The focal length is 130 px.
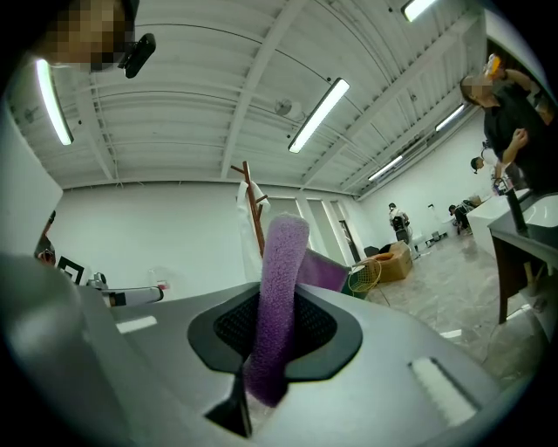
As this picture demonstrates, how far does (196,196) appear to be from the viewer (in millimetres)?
1938

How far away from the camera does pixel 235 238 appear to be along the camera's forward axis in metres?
1.968

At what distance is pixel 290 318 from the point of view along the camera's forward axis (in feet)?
0.271

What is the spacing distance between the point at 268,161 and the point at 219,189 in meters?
1.013

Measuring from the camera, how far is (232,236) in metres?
1.960

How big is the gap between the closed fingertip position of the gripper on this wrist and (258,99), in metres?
1.882

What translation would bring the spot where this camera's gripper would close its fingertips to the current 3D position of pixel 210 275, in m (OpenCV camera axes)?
(-0.907, 0.700, 1.446)

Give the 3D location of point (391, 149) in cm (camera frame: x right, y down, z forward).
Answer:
(277.0, -171.3, 245.6)

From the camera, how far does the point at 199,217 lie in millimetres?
1823

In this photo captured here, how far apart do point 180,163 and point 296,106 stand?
6.074 feet

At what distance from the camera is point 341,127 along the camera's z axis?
1.896 meters

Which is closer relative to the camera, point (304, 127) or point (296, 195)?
point (304, 127)

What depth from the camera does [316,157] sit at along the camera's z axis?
8.206 feet

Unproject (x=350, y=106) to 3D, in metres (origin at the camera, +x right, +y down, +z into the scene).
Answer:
(1.107, -1.731, 1.519)

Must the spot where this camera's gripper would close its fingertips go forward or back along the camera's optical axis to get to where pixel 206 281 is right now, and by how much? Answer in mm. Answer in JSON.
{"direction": "forward", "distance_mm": 1382}

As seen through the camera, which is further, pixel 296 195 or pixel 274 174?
pixel 296 195

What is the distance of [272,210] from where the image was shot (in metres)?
2.653

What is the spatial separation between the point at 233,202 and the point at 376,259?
10.058 feet

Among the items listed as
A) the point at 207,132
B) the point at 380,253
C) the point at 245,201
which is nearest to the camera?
the point at 245,201

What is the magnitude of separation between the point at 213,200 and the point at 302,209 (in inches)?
75.23

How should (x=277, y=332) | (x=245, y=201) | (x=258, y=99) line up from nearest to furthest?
(x=277, y=332), (x=245, y=201), (x=258, y=99)

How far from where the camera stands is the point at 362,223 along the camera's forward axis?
3858 millimetres

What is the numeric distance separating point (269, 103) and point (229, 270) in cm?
226.4

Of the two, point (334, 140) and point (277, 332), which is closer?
point (277, 332)

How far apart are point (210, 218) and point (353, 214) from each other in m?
3.948

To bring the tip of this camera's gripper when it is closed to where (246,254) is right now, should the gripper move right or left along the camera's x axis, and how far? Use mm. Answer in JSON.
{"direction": "left", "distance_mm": 143}

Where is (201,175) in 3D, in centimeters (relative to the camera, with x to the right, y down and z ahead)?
(-128.3, -72.3, 193.5)
